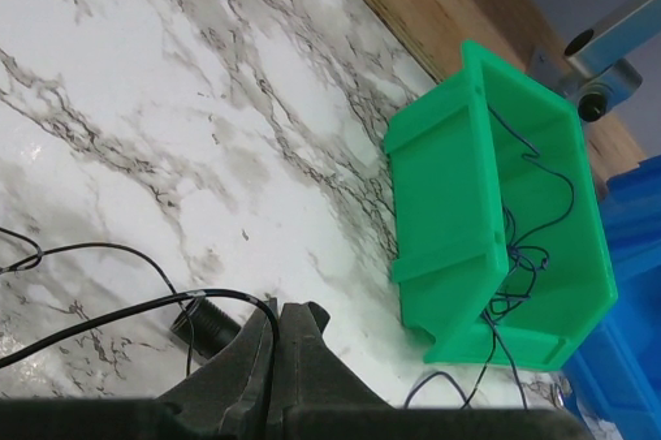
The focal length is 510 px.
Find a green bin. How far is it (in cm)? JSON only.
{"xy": [457, 162], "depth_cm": 28.6}
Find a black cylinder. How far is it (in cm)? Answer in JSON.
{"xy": [215, 330], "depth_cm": 21.9}
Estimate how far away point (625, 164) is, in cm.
56.8
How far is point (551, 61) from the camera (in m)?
0.50
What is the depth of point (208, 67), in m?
0.28
